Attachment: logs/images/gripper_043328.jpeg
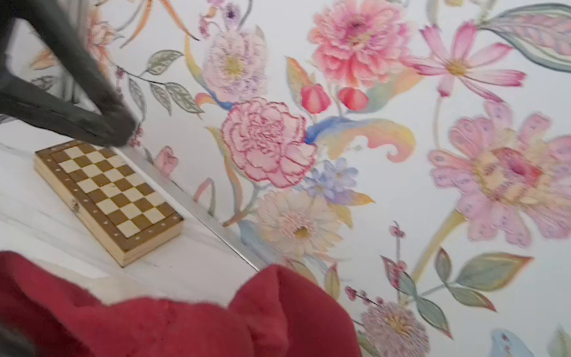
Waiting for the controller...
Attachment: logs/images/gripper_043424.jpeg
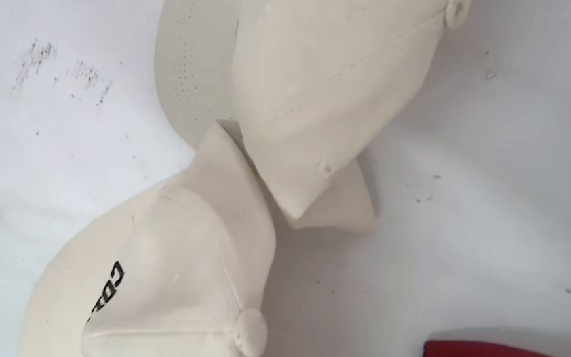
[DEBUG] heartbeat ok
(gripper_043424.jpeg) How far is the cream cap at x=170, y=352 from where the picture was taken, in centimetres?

14.9

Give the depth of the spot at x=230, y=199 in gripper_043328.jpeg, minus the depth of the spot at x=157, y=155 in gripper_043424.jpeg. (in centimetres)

43.2

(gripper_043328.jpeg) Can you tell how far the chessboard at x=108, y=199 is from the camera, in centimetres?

62.9

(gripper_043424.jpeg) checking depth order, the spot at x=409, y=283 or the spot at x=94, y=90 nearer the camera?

spot at x=409, y=283

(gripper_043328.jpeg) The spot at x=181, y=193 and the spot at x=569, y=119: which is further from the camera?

spot at x=181, y=193

